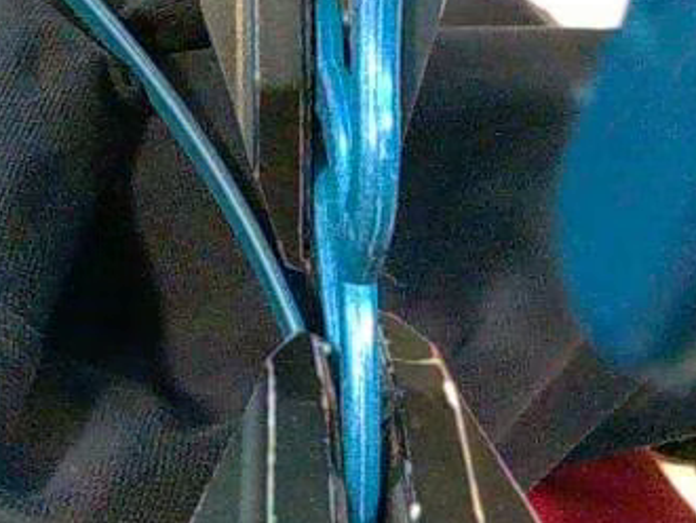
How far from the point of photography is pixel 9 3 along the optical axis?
16.9 cm

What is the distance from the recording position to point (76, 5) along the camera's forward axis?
0.533ft

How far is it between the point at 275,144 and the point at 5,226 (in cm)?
5.6

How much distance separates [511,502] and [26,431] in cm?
9.5

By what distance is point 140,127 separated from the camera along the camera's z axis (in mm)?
171

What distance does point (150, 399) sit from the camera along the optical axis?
0.15 meters

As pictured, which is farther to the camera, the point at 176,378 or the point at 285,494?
the point at 176,378

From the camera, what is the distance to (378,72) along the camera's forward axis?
0.262 ft

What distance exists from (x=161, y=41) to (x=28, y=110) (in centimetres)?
3.0

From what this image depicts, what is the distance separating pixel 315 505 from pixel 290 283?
0.06 m

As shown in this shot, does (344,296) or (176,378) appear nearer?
(344,296)

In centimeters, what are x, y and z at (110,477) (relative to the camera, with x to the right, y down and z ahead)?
(-3.9, 3.6, 14.0)

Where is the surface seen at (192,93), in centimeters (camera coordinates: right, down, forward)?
(-3.0, -3.2, 16.2)

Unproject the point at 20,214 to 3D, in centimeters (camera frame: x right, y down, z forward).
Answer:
(-5.8, -0.9, 14.8)

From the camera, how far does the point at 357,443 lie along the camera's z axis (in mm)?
81

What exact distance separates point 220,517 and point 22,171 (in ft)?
0.32

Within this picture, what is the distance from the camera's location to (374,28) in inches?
3.13

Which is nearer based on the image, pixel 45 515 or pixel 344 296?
pixel 344 296

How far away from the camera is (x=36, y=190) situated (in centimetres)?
15.1

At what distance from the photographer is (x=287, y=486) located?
0.07 meters
